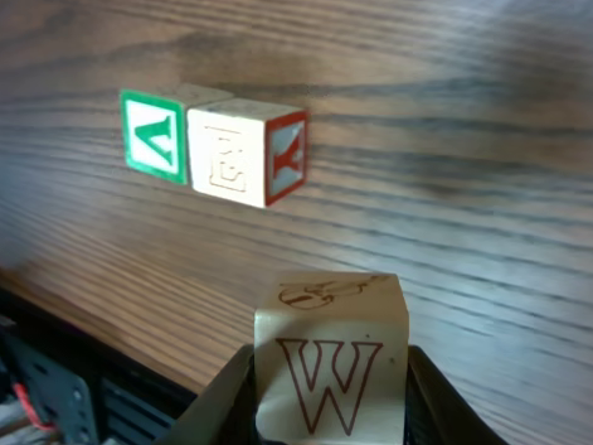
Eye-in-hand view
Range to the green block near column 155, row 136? 5.9 inches
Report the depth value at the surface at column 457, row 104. 4.9 inches
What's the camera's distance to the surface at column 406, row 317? 3.2 inches
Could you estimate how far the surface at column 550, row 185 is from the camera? 4.7 inches
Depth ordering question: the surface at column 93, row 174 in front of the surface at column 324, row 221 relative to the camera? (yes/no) no
